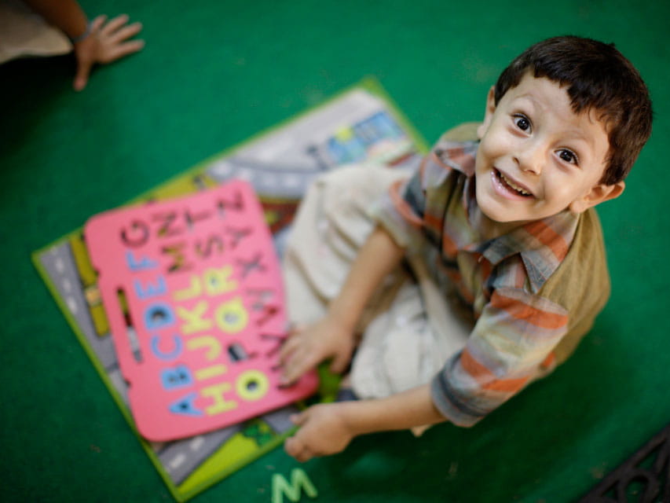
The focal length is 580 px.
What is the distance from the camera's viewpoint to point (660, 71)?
3.80ft

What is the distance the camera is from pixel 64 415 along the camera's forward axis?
2.99 ft

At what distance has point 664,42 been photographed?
118 cm

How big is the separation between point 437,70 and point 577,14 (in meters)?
0.33

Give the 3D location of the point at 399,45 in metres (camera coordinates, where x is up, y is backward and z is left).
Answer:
(0.42, -1.18, -0.13)

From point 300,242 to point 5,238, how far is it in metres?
0.51

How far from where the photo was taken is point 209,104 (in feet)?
3.69

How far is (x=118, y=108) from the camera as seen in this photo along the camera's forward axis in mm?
1114

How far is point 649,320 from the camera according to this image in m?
0.97

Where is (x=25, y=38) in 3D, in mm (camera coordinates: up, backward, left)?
(359, -990, 520)

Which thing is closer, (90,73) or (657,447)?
(657,447)

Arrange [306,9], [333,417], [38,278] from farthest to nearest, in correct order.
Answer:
[306,9] > [38,278] > [333,417]

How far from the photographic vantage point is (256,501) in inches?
34.2

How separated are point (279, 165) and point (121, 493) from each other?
1.94 feet

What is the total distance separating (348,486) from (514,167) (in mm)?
554

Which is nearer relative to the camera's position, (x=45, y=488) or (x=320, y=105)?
(x=45, y=488)

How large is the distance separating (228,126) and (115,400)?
0.53 meters

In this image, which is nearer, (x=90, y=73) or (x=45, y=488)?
(x=45, y=488)

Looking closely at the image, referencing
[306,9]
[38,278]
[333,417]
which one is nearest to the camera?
[333,417]

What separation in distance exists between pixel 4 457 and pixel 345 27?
970 mm

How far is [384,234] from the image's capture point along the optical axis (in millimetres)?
830

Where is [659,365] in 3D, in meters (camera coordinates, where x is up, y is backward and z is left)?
(-0.19, -0.94, -0.54)

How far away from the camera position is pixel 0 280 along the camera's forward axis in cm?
98
